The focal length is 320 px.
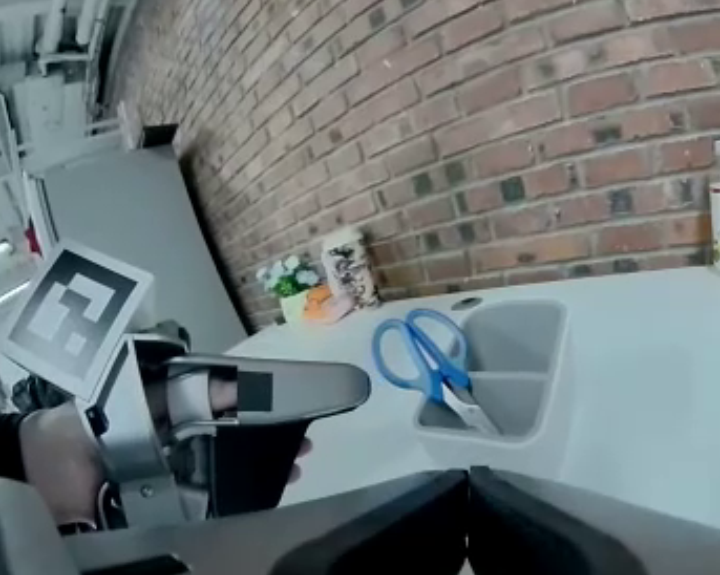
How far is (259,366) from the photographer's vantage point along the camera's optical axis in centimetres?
16.7

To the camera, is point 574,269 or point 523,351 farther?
point 574,269

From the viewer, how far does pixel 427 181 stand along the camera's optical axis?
600 mm

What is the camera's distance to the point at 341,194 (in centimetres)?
77.0

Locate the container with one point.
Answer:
[527, 366]

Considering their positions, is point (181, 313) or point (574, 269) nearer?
point (574, 269)

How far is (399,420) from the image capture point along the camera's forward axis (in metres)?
0.307

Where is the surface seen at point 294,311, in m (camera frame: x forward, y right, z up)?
(0.902, -0.179, -0.064)

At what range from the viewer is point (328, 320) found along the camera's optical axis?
0.772 metres

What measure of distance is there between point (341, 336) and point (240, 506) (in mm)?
471

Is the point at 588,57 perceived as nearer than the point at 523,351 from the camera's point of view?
No

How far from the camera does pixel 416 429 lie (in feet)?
0.603

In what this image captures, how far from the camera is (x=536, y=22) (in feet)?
1.183

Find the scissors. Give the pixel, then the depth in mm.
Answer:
(420, 353), 217 mm

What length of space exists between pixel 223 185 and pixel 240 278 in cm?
35.5

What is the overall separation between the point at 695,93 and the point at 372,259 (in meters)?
0.706

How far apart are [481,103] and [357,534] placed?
0.584m

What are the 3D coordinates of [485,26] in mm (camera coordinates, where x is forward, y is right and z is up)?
(415, 169, 435)

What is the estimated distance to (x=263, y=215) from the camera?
3.362ft
